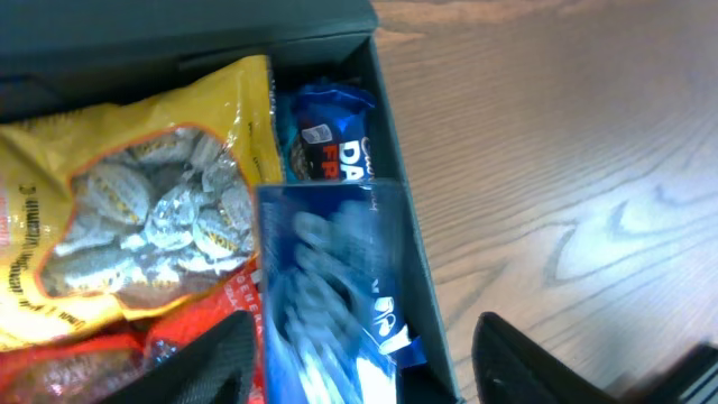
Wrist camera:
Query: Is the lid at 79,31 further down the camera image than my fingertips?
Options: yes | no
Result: no
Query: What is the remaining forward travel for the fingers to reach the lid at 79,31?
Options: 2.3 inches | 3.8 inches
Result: 2.3 inches
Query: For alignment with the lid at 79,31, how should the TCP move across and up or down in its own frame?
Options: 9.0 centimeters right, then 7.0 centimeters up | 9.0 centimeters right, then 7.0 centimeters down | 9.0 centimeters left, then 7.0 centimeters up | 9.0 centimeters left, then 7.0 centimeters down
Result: 9.0 centimeters left, then 7.0 centimeters up
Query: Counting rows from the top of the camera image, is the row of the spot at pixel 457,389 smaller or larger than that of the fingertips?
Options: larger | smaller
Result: larger
